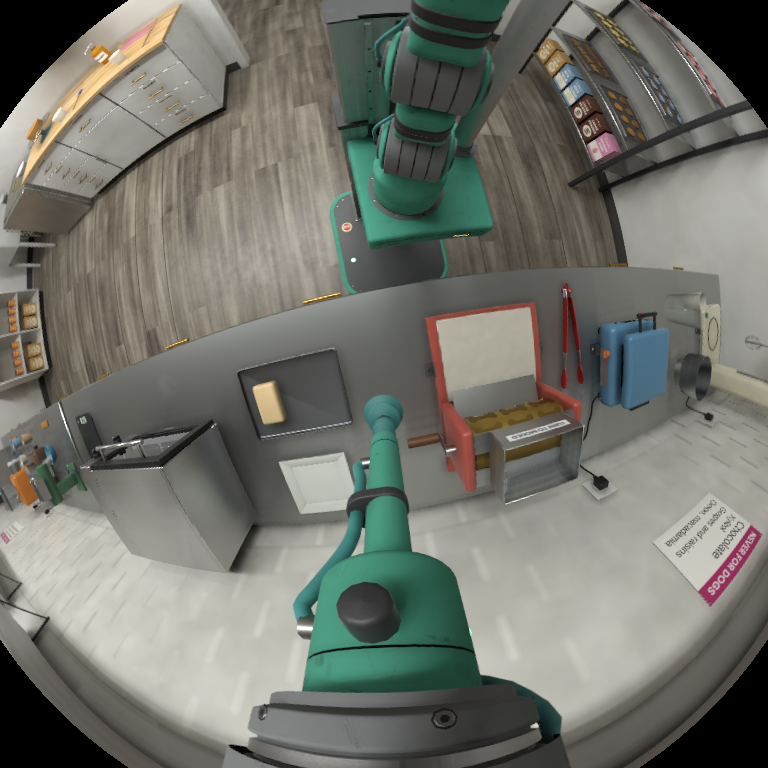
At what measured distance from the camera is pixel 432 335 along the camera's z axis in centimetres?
60.3

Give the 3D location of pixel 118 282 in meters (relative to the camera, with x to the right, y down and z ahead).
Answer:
(-2.031, -0.776, 1.328)

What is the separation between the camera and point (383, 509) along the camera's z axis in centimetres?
10.2

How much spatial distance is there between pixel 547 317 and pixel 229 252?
5.410 feet

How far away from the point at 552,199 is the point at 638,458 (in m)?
1.61

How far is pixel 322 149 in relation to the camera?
120.8 centimetres

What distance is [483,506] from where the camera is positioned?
0.69m

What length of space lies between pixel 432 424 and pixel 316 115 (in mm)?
1924

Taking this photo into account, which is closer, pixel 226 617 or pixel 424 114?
pixel 424 114

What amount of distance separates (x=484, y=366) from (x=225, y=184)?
6.013 feet

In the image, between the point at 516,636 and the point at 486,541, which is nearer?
the point at 516,636

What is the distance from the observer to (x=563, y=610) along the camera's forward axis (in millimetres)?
320

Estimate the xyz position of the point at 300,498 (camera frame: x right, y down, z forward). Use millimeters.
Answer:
(-234, 321, 711)

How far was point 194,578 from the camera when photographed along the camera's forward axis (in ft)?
1.71

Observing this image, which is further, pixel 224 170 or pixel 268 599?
pixel 224 170

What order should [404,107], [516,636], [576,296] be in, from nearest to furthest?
1. [404,107]
2. [516,636]
3. [576,296]

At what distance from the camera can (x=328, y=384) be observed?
64.4 centimetres

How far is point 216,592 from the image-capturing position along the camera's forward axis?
0.48m

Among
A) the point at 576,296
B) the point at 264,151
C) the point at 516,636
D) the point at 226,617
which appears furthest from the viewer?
the point at 264,151

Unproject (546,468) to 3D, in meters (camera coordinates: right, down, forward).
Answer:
(0.339, 0.176, 0.494)

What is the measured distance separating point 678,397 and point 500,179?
152.1cm

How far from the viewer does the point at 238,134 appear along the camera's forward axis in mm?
1125

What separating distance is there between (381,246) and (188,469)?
2.227ft
